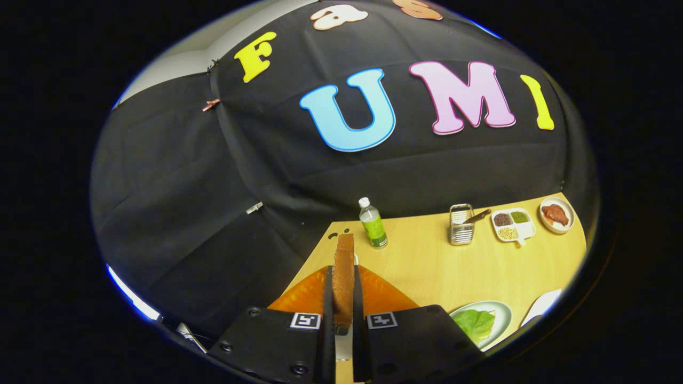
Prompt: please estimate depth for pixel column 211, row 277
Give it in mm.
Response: Approx. 515 millimetres.

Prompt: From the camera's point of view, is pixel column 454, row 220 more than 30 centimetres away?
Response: Yep.

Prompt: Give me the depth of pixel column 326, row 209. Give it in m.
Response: Approx. 0.827 metres.

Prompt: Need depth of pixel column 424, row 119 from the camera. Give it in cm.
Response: Approx. 48.0 centimetres.

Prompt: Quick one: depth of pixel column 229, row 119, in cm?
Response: Approx. 66.6 centimetres.

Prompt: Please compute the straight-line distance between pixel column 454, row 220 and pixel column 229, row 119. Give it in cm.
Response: Approx. 110.9 centimetres.

